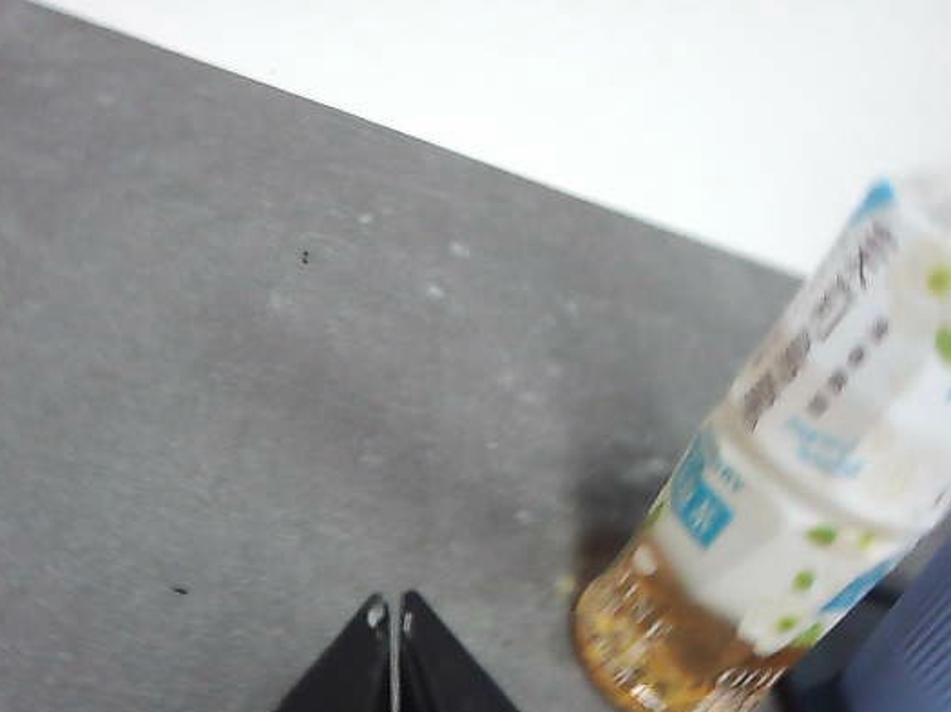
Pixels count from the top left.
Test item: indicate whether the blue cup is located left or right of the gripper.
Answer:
Confirmed: right.
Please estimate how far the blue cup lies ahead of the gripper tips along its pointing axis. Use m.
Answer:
Something like 0.124 m.
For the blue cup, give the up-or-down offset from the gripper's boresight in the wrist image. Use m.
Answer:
Estimate: 0.109 m down.
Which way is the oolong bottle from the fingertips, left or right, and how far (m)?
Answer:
From here, 0.103 m to the right.
